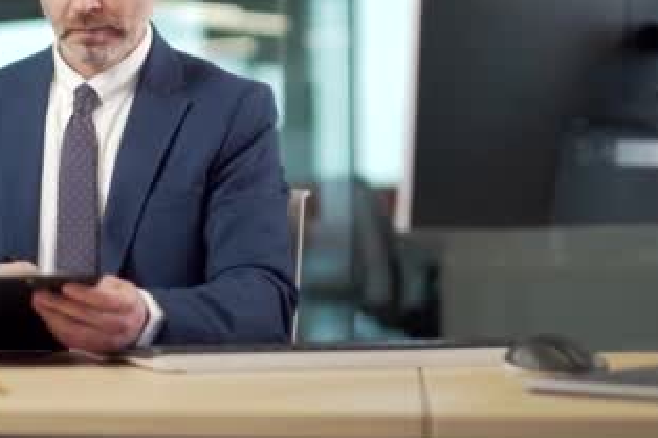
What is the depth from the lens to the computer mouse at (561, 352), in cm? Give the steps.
Edge pixels: (504, 356), (606, 364)
True span parallel to the image plane ≈ 11.9 cm
Apparent span = √((606 − 504)² + (364 − 356)²) = 102 px
Focal length ≈ 1700 px
Depth = focal length × true span / apparent span = 1700 × 11.9 / 102 = 198.3 cm
